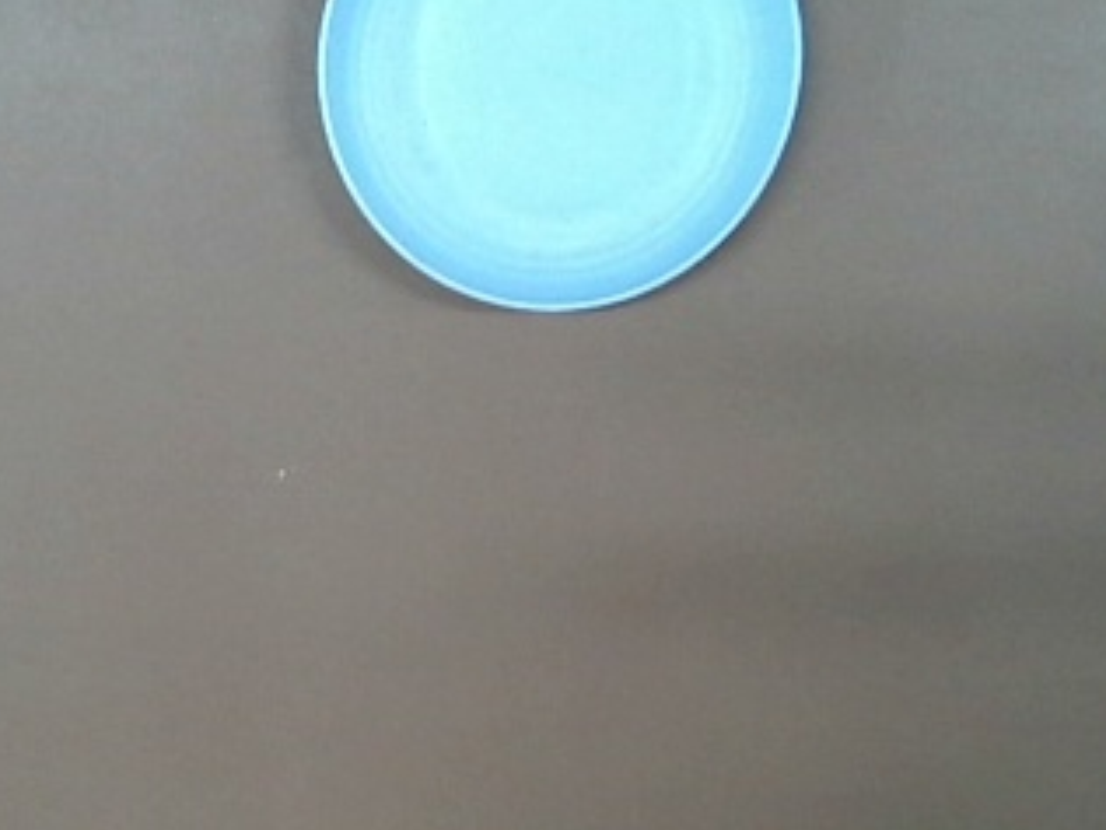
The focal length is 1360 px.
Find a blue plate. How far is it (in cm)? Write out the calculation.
Location: (561, 57)
Opposite edges: (320, 59), (803, 59)
Size in pixels = 803 − 320 = 483 px
True size ≈ 19.8 cm
Depth = focal length × true size ÷ size in pixels = 1360 × 19.8 ÷ 483 = 55.8 cm
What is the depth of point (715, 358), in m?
0.608
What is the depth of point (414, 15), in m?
0.573
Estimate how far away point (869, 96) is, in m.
0.578
